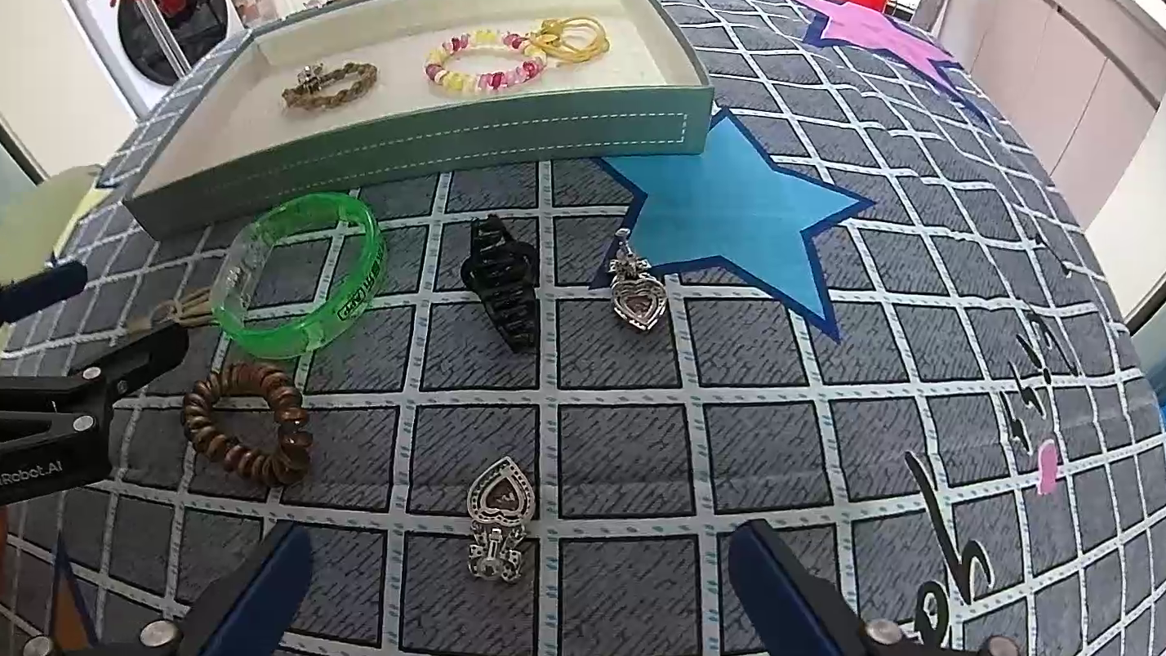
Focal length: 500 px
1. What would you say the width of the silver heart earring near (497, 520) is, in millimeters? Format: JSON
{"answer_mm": 16}
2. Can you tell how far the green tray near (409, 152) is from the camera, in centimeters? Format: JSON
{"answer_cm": 19.0}
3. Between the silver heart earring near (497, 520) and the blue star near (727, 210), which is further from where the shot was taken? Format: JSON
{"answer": "blue star"}
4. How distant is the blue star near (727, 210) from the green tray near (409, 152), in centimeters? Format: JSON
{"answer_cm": 13.1}
